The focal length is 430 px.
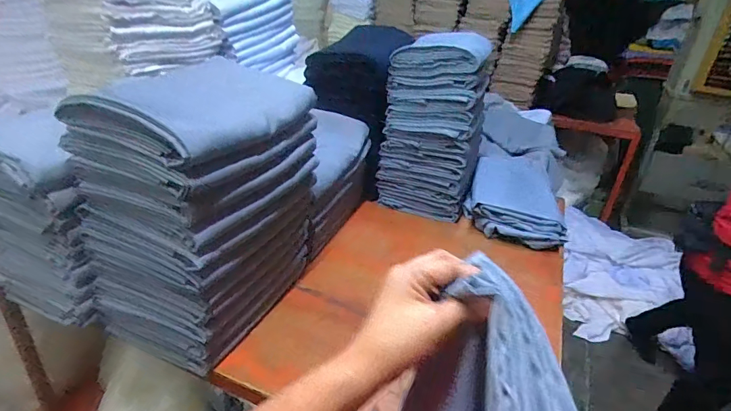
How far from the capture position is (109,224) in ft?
2.40

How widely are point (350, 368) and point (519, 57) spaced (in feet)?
8.60

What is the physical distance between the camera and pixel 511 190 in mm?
1382

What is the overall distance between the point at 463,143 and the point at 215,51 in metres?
0.83

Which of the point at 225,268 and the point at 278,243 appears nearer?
the point at 225,268

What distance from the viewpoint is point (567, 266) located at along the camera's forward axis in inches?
94.85

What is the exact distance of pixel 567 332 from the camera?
218.9 cm

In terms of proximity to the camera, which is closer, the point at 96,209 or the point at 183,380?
the point at 96,209

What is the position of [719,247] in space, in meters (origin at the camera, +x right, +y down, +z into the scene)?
(1.114, 0.133, 1.344)

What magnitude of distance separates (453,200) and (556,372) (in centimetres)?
98.4

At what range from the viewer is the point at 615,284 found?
230.5 cm

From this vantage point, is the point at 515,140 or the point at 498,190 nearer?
the point at 498,190

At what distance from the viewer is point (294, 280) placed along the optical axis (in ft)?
3.28

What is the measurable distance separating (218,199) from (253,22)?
1020 millimetres

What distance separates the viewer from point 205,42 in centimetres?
132.2

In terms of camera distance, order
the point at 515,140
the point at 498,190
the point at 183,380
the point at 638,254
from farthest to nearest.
the point at 638,254 → the point at 515,140 → the point at 498,190 → the point at 183,380

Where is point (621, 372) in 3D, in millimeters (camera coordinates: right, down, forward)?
(1243, 808, 2074)

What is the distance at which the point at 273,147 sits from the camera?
739 mm

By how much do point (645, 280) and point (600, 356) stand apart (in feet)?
1.68

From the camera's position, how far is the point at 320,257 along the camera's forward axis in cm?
110.1

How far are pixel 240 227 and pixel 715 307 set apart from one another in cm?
160.1

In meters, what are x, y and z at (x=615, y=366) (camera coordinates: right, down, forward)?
(1.219, 0.782, 2.083)

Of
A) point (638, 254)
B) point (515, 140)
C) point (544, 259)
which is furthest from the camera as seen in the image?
point (638, 254)
